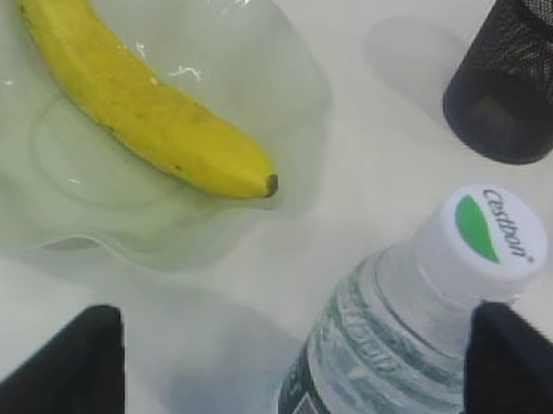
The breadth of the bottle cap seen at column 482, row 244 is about 34 mm.
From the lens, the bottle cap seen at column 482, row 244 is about 196 mm away.
